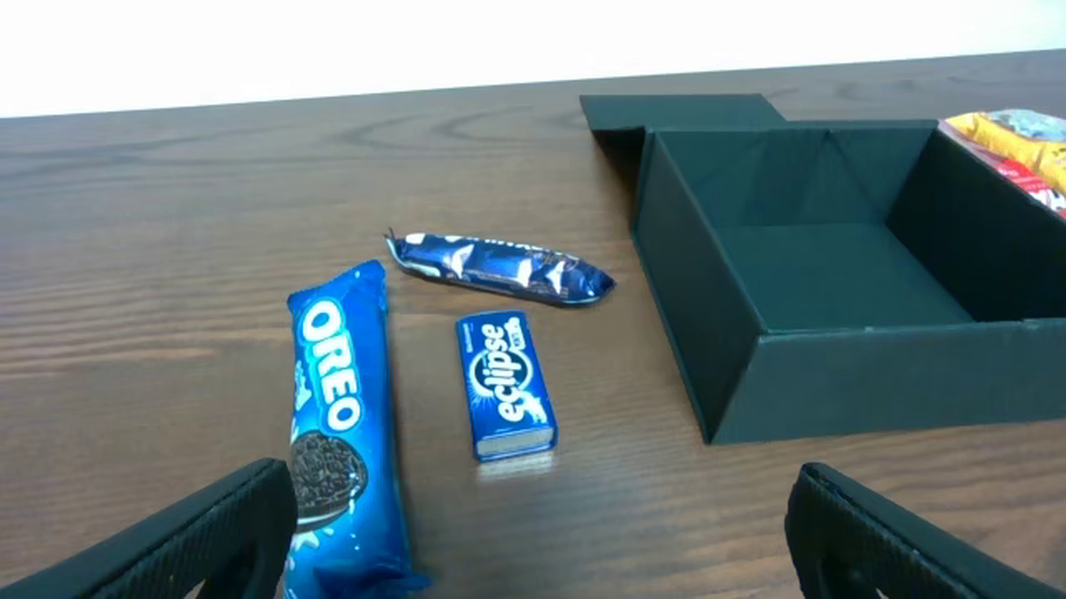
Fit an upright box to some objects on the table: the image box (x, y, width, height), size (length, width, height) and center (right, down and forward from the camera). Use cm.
- blue Eclipse gum box: [456, 311, 102, 150], [7.7, 3.7, 2.4], [-1.6, 4.4, 27.5] cm

